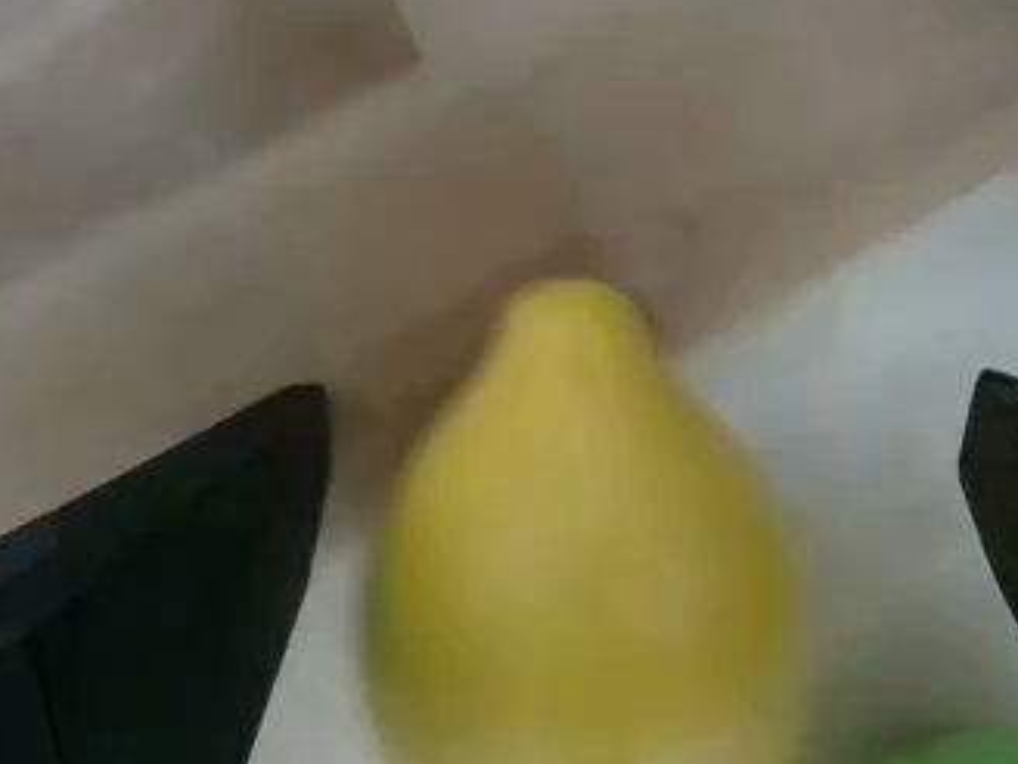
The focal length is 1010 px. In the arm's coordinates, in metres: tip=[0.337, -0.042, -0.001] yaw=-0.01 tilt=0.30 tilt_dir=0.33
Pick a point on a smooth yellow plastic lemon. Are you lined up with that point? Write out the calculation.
Smooth yellow plastic lemon: pixel (581, 541)
Going straight down, the gripper lands at: (636, 428)
Gap right in the image: about -0.010 m
Gap up in the image: about -0.006 m
Image right, in the arm's axes = (cos(yaw), sin(yaw)) = (cos(-0.01), sin(-0.01)) = (1.000, -0.010)
Image up, in the arm's axes = (-sin(yaw), cos(yaw)) = (0.010, 1.000)
Move = gap right * image right + gap up * image up = -0.010 * (1.000, -0.010) + (-0.006) * (0.010, 1.000) = (-0.010, -0.006) m
Target = tip + move = (0.337, -0.042) + (-0.010, -0.006) = (0.327, -0.048) m
Distance to move = sqrt((-0.010)^2 + (-0.006)^2) = 0.012 m
Lined up (within 0.02 m)? 0.012 < 0.02, so yes
